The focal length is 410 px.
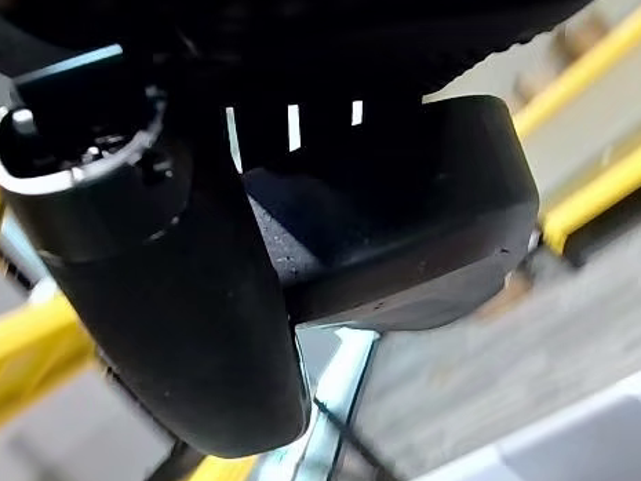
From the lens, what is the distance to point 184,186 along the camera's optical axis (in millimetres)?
60

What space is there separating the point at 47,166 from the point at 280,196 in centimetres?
4.2

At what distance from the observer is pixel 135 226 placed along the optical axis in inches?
2.30

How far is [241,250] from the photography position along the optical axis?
71 mm

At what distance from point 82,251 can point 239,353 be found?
0.112 feet

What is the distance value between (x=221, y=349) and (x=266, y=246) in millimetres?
23

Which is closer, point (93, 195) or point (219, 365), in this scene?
point (93, 195)

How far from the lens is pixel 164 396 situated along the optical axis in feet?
0.252

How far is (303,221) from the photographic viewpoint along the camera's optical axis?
0.085 meters

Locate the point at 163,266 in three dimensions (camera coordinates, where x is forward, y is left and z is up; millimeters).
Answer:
(63, 25, -4)

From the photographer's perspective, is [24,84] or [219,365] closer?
[24,84]

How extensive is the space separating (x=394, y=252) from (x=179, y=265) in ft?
0.145

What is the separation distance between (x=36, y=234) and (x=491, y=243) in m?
0.086

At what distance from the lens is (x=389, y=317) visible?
106 millimetres

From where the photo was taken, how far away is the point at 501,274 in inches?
4.30

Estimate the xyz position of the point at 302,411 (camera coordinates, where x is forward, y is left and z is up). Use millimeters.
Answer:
(94, 4, -40)

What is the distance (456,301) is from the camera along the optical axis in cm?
11.3

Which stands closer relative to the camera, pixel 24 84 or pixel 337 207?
pixel 24 84

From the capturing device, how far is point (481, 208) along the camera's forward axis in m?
0.087

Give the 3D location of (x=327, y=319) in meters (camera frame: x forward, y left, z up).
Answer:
(0.093, -0.001, -0.018)

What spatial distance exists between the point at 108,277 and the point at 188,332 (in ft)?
0.056
